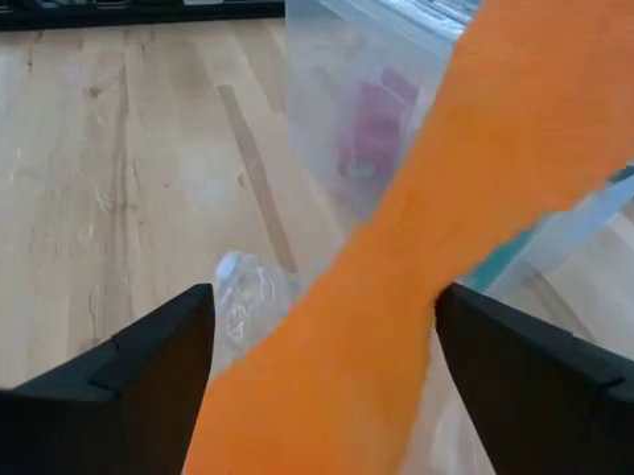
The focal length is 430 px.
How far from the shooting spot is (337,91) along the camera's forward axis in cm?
29.3

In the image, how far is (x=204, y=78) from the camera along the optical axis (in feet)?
1.440

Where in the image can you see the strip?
[420,238]

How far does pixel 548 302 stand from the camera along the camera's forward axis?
29.2 cm

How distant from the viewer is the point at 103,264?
10.54 inches

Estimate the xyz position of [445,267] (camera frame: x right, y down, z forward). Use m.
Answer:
(0.031, 0.007, 0.107)

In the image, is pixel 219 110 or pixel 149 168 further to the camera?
pixel 219 110

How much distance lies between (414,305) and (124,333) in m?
0.069

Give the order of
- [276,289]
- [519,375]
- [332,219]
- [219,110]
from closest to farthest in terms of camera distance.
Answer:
[519,375] → [276,289] → [332,219] → [219,110]

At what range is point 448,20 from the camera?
18.9 cm

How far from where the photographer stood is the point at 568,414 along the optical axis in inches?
2.63

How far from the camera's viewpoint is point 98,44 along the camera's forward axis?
466 mm

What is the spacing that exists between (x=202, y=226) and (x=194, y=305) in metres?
0.222

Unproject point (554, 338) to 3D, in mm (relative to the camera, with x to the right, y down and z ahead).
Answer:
(42, 18, 78)

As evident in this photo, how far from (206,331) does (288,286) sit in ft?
0.594

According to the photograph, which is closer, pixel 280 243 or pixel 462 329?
pixel 462 329

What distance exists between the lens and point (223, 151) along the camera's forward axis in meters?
0.361

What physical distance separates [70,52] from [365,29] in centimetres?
38.2
